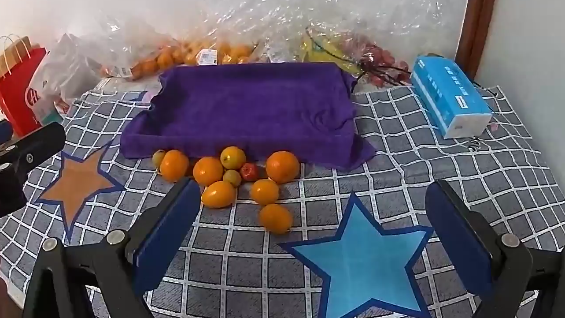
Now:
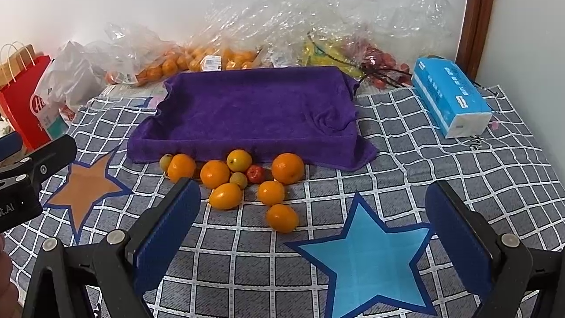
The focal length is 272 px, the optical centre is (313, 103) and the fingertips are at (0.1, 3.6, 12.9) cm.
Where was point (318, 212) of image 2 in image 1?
[313, 213]
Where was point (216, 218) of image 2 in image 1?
[209, 217]
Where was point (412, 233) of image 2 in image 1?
[408, 236]
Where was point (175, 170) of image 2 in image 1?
[167, 167]
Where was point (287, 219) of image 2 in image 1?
[281, 219]
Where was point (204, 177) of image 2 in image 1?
[196, 174]
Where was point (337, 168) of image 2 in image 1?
[333, 167]
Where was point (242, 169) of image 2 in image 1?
[236, 166]
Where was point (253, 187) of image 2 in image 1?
[246, 185]
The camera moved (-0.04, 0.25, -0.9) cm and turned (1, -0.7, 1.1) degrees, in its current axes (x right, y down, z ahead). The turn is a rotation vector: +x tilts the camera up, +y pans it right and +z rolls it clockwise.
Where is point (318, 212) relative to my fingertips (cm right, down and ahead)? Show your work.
In image 1: (313, 213)
Lens distortion: small
Corrected for the turn = (313, 213) rotated by (-1, 0.7, -1.1) degrees = (319, 219)
Disparity in y = 219 − 212 = 7 px, too small to triangulate
Depth ≈ 30.6 cm
Right of the camera ≈ 0.6 cm
Down from the camera ≈ 12.9 cm
Offset = (right, down, depth) − fingertips = (0.6, 12.9, 30.6) − (0.1, 3.6, 12.9) = (0.5, 9.3, 17.7) cm
Between the fingers? no
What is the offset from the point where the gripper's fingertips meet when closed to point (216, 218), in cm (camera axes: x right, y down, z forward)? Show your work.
In image 1: (209, 217)
Lens distortion: too large to triangulate
Depth ≈ 29.5 cm
Right of the camera ≈ -11.7 cm
Down from the camera ≈ 14.0 cm
Offset = (right, down, depth) − fingertips = (-11.7, 14.0, 29.5) − (0.1, 3.6, 12.9) = (-11.8, 10.4, 16.6) cm
Between the fingers? no
